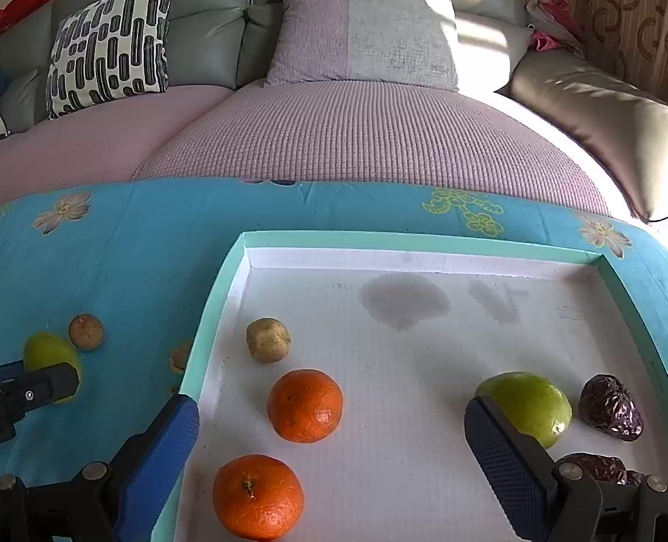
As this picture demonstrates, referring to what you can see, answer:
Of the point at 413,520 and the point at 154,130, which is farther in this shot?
the point at 154,130

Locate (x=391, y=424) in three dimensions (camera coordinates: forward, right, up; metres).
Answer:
(0.166, 0.030, -0.078)

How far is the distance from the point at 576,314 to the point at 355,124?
35.1 centimetres

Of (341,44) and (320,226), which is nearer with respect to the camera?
(320,226)

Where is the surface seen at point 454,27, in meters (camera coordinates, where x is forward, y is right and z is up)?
(0.598, 0.263, 0.543)

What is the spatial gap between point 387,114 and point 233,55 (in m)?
0.579

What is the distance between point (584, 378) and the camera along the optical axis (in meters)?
0.179

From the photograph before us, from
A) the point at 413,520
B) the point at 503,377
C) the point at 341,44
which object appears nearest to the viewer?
the point at 413,520

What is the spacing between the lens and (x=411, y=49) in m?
0.575

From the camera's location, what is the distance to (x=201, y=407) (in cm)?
15.9

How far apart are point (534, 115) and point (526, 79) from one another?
0.217 m

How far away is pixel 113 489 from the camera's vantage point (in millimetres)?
56

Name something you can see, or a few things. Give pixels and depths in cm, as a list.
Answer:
- white tray (211, 321): 18.6 cm
- small brownish fruit (267, 339): 18.0 cm
- smaller green fruit (528, 406): 13.8 cm
- sofa (360, 137): 41.3 cm

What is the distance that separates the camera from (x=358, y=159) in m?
0.382

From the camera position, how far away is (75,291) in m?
0.231

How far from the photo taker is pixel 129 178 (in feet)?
1.449

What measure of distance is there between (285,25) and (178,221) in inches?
23.30

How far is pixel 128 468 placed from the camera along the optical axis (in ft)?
0.207
